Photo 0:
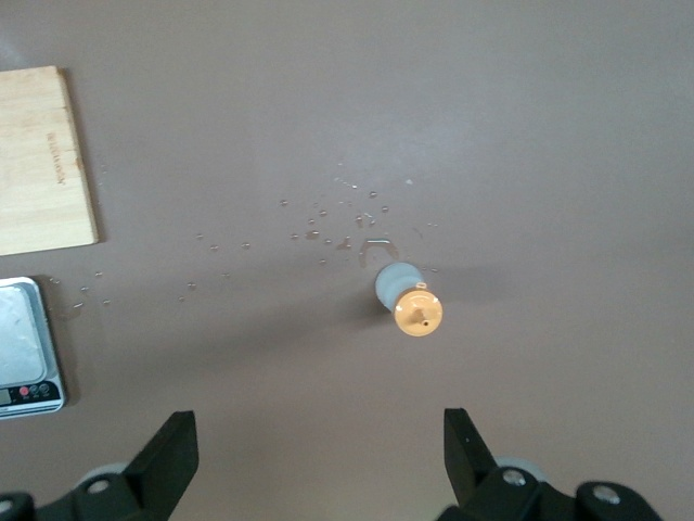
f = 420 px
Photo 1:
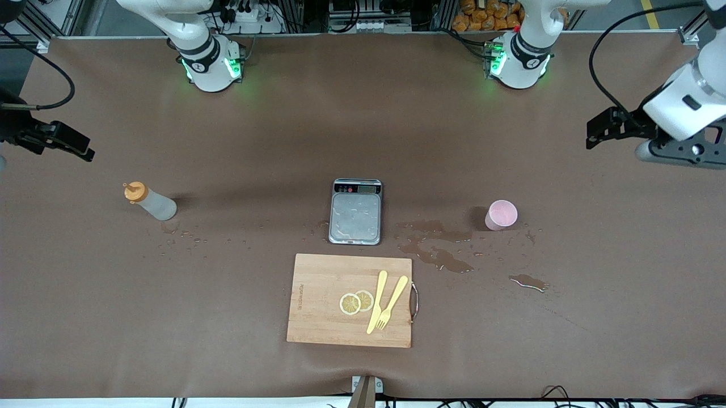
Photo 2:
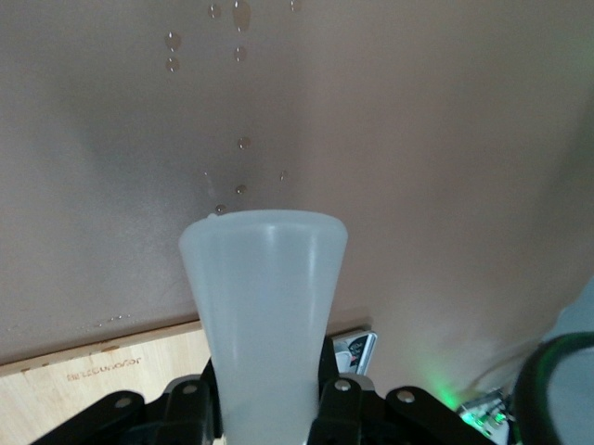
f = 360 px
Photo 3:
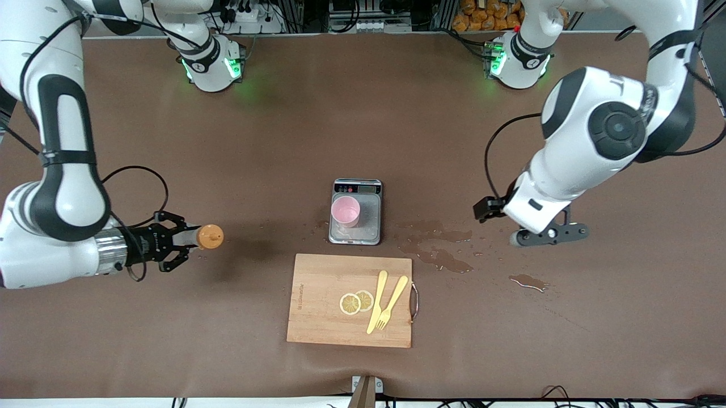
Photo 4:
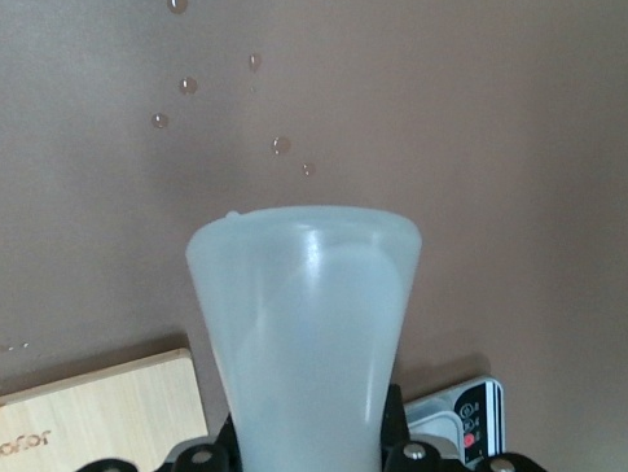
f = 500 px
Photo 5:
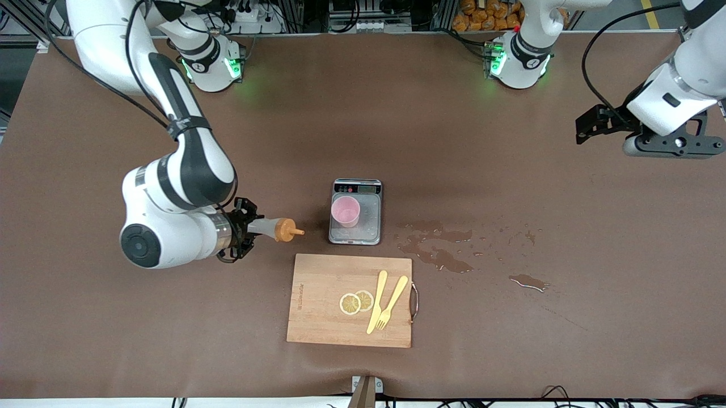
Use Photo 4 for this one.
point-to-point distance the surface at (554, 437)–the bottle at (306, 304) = 48 cm
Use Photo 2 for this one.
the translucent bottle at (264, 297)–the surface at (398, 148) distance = 31 cm
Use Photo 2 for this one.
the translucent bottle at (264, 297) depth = 12 cm
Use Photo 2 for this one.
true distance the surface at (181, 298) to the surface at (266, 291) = 30 cm
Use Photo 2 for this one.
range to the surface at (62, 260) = 31 cm
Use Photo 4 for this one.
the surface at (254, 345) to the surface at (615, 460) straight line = 58 cm
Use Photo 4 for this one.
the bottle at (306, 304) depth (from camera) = 12 cm
